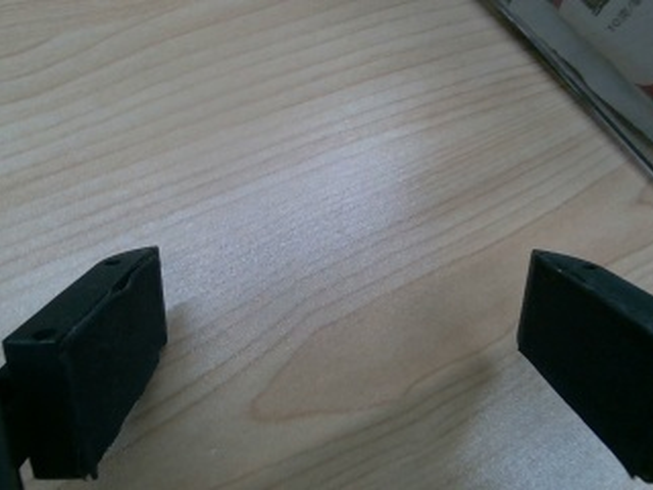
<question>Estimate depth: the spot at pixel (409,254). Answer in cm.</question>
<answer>12.1</answer>
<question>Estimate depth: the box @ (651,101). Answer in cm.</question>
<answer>13.5</answer>
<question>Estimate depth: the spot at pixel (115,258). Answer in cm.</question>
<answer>8.1</answer>
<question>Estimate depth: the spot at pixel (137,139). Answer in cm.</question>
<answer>12.3</answer>
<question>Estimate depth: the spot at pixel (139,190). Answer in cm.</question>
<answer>11.7</answer>
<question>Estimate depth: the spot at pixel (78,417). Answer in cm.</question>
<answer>6.1</answer>
